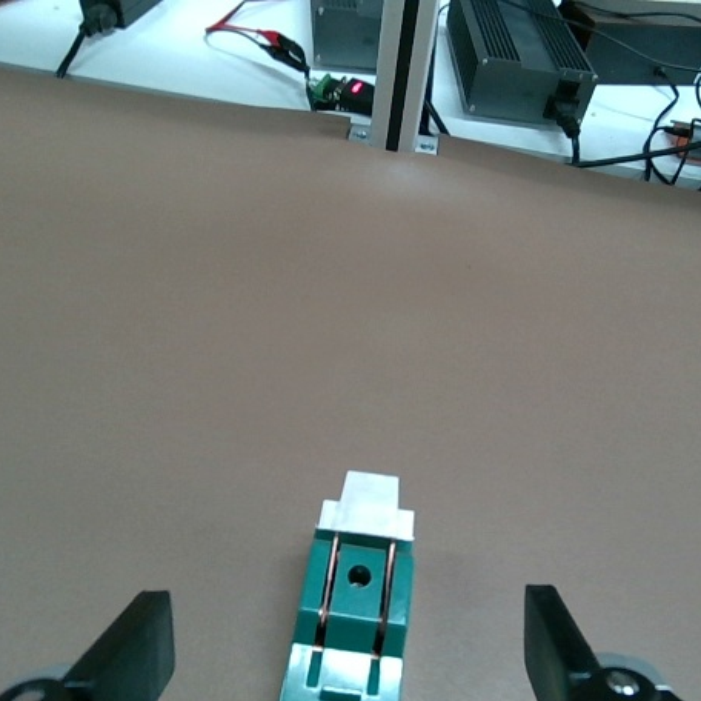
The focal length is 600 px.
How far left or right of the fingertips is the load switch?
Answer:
That's 3 millimeters to the left.
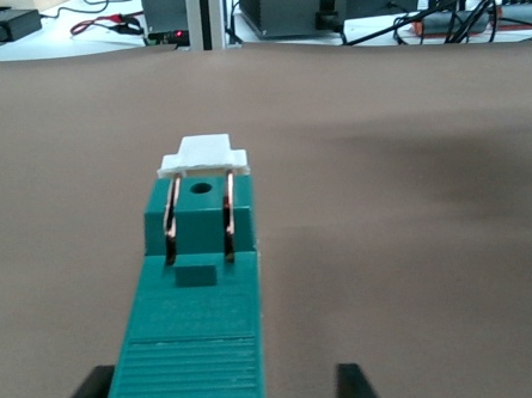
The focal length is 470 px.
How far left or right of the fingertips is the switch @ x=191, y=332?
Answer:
That's 10 millimeters to the left.
